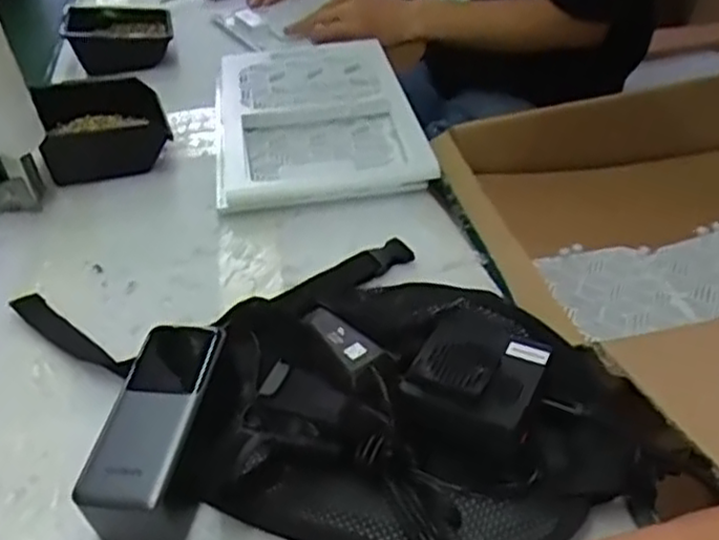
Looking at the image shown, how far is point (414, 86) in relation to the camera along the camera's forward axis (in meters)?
1.447

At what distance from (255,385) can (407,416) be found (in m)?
0.119

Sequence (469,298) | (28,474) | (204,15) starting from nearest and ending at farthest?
(28,474), (469,298), (204,15)

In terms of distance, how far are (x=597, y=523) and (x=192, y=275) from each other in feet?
1.268

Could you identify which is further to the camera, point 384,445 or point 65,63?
point 65,63

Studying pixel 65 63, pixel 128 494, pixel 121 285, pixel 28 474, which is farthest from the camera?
pixel 65 63

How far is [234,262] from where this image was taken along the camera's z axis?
663 millimetres

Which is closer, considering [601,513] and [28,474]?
[601,513]

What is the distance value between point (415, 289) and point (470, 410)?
5.62 inches

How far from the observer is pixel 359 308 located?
0.580 m

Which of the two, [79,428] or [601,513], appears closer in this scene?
[601,513]

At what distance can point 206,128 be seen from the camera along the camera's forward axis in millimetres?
872

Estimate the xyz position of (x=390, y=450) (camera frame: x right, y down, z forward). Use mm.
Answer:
(18, 102, 419)

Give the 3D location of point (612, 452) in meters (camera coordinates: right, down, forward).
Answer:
(0.150, 0.108, 0.439)

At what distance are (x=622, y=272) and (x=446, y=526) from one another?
1.501ft

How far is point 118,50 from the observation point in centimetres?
106.6

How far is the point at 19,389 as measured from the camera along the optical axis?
1.743 feet

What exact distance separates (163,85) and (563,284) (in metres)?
0.646

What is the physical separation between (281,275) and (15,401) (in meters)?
0.228

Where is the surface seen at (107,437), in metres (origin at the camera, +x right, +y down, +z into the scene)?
(-0.146, 0.097, 0.428)

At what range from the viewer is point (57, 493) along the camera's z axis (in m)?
0.460

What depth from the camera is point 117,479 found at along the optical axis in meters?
0.405

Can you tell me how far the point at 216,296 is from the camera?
2.026 ft
